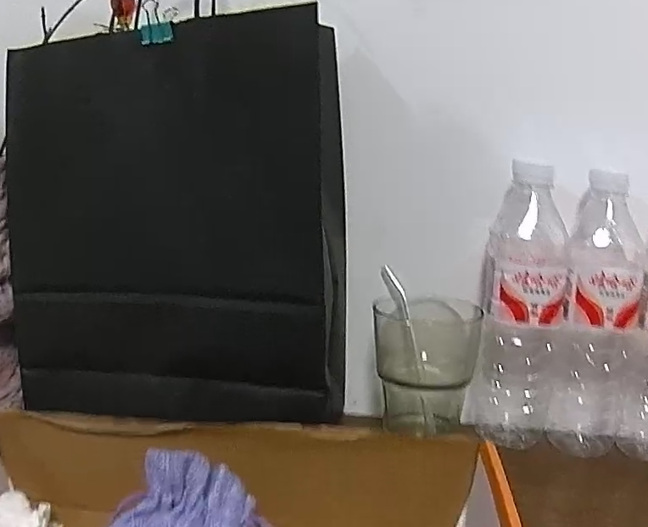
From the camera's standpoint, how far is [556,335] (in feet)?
1.51

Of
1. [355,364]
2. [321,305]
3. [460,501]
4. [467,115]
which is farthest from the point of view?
[355,364]

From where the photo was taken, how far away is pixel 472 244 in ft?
1.70

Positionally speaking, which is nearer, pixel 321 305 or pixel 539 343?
pixel 321 305

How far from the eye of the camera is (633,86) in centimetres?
46.4

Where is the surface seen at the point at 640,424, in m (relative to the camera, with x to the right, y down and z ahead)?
(0.270, 0.119, 0.473)

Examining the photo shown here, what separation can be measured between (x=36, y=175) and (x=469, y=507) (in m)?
0.39

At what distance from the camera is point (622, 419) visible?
1.561ft

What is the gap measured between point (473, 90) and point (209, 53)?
0.21 metres

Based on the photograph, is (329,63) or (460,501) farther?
(329,63)

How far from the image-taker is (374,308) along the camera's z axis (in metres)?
0.48

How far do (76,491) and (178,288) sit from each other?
0.524 feet

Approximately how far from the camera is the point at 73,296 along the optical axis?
1.505ft

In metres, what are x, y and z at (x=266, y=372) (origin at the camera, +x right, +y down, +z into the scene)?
(-0.040, 0.077, 0.438)

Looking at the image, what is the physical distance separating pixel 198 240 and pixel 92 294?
98 mm

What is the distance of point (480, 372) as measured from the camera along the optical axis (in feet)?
1.58

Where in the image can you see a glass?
[426, 364]

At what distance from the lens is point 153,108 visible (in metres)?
0.43
